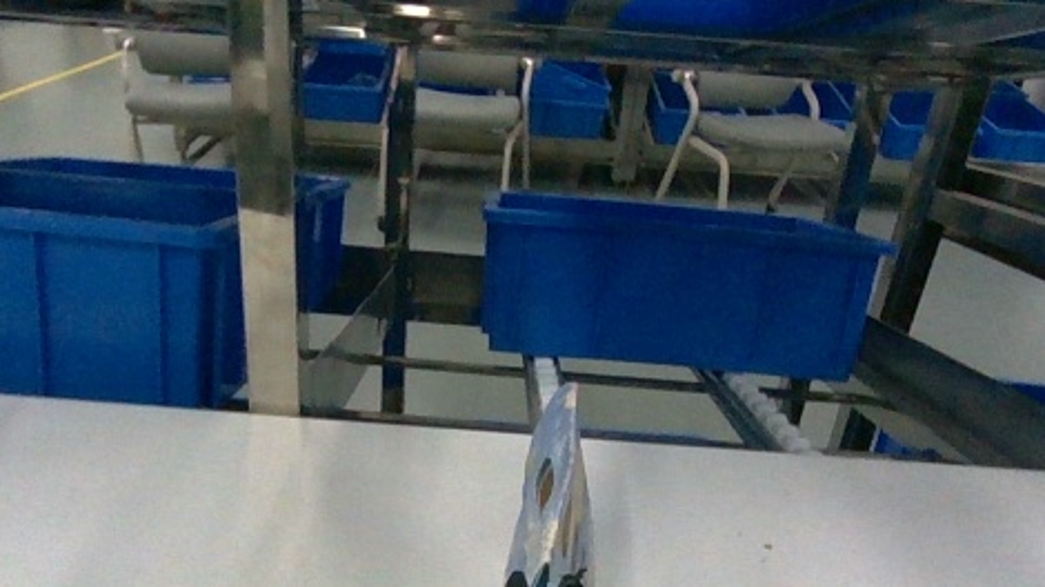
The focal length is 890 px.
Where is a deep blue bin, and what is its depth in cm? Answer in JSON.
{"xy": [590, 276], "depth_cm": 104.2}
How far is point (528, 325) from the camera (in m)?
1.069
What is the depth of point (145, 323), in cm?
71.1
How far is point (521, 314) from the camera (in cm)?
106.5
